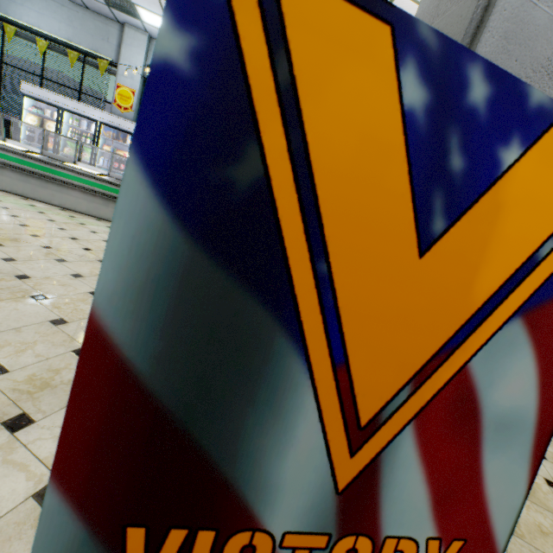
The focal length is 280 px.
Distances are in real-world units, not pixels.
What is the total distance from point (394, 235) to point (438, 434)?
14.4 inches

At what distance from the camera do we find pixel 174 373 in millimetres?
375

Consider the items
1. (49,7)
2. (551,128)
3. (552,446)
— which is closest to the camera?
(551,128)

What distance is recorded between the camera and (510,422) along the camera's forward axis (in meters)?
0.52

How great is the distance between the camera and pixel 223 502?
420 millimetres

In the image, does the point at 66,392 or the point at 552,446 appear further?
the point at 552,446

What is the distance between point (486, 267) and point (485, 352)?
150 millimetres

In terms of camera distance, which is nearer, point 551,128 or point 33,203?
point 551,128

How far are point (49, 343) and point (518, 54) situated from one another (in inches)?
121

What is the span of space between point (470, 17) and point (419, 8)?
66cm

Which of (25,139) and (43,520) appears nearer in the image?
(43,520)

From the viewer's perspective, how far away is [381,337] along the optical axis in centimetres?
43

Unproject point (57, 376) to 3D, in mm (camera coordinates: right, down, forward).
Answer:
(-1335, 608, 1686)

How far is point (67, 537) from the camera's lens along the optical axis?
1.24 ft

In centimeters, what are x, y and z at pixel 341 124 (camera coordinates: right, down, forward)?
(9, -20, 37)

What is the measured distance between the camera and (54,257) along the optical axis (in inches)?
126

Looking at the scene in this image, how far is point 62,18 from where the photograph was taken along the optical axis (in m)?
8.39

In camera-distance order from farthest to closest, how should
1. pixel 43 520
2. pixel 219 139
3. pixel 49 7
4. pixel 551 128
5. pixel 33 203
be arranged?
pixel 49 7, pixel 33 203, pixel 551 128, pixel 43 520, pixel 219 139

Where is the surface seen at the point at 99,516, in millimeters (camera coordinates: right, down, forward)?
(-245, 332, 383)

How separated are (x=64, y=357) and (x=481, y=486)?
7.35ft

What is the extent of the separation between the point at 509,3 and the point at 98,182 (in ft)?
19.7

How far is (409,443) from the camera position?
478 mm

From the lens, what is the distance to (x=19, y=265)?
278cm
